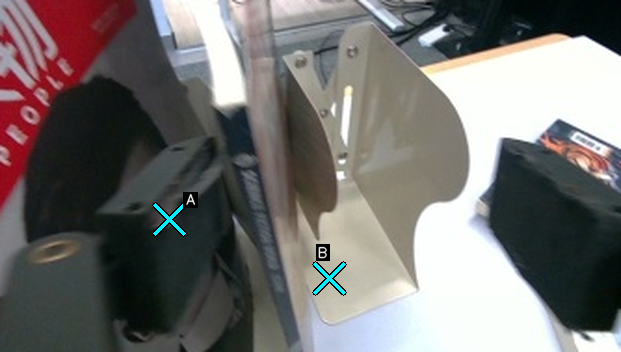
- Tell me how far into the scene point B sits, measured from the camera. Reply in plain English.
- Point B sits 34.1 centimetres from the camera.
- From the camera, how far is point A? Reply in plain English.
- From the viewpoint of this photo, point A is 7.3 centimetres away.
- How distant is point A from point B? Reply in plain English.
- The straight-line distance between point B and point A is 28.2 centimetres.
